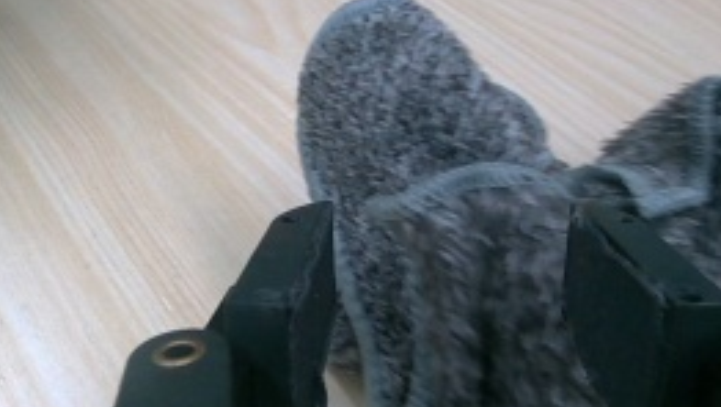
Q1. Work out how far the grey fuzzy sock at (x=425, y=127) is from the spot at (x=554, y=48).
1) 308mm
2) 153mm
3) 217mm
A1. 2

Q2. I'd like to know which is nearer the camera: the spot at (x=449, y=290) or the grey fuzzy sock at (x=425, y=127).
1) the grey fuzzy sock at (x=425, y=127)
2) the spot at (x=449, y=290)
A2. 2

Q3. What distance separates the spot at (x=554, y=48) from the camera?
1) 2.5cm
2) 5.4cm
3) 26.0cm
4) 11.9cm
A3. 3

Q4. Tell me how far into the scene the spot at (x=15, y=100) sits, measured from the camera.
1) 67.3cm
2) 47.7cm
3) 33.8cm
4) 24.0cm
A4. 4

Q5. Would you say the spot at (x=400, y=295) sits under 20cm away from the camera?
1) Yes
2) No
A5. 1

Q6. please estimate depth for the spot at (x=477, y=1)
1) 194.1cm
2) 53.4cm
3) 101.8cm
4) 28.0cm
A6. 4

